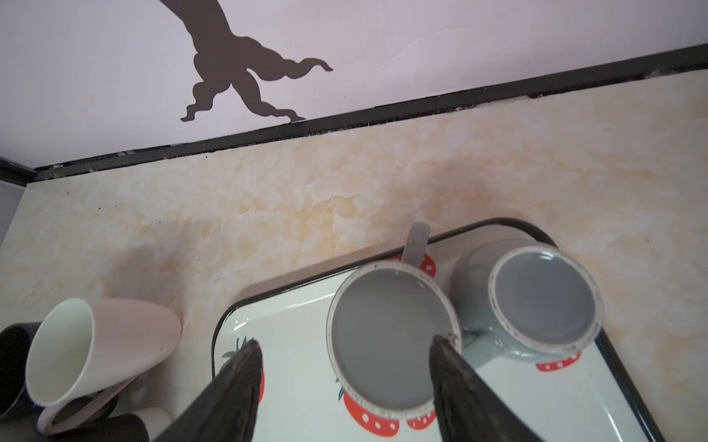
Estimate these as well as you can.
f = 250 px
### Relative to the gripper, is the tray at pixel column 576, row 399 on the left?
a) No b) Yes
a

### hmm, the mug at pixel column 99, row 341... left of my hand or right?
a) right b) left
b

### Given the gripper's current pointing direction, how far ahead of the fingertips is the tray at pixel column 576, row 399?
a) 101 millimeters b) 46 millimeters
b

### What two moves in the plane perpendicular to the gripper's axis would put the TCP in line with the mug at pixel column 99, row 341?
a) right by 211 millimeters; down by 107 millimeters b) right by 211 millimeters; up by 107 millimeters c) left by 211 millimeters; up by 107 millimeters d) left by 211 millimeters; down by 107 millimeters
d

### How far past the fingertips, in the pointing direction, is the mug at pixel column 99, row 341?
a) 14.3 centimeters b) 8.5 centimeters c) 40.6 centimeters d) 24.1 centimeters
b

